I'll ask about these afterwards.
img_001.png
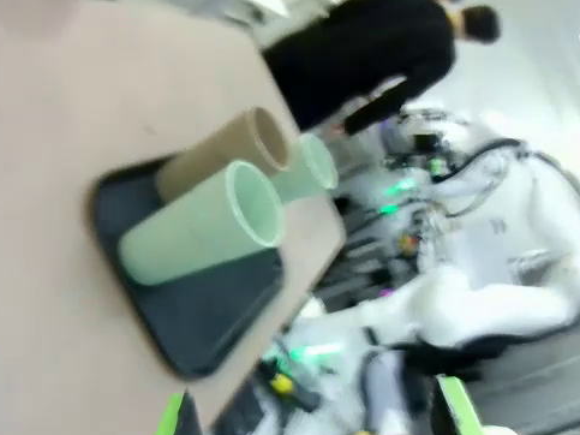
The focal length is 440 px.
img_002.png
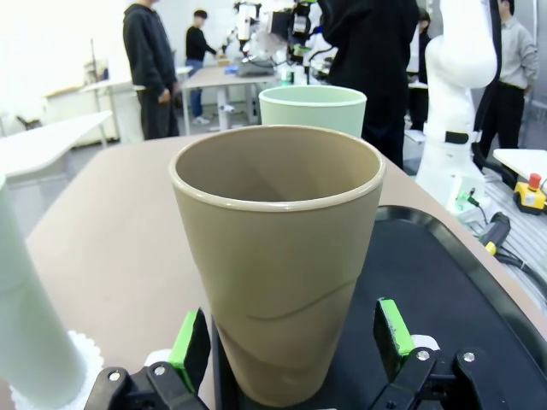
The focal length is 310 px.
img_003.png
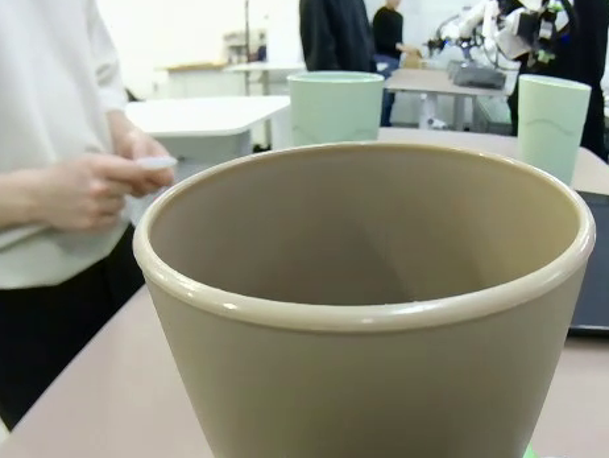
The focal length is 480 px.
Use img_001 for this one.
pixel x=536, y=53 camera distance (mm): 3921
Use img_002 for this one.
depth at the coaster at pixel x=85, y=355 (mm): 204
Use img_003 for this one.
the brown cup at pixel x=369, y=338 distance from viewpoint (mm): 54
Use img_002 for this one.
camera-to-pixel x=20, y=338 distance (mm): 128
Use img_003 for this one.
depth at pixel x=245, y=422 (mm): 68
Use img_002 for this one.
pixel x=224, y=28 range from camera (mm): 3932
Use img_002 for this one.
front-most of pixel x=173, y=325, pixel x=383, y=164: pixel x=383, y=164
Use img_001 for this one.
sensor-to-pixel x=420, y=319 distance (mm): 881
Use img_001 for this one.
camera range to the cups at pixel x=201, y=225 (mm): 390
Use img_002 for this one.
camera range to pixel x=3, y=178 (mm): 130
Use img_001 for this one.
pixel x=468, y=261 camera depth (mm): 2368
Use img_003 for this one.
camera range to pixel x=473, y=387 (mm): 59
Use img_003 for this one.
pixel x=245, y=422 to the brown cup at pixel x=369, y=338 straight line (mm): 27
